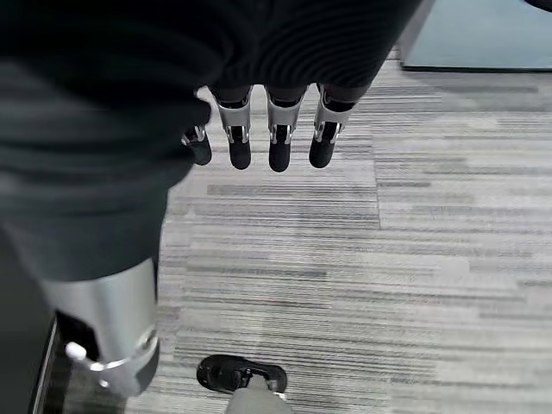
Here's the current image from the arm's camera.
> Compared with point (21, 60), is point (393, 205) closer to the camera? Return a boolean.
false
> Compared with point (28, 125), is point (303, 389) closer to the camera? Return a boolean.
false
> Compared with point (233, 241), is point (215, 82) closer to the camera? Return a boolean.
true
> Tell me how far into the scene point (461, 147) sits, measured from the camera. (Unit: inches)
27.3
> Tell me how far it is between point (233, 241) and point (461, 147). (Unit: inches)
24.7
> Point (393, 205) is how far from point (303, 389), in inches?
18.2
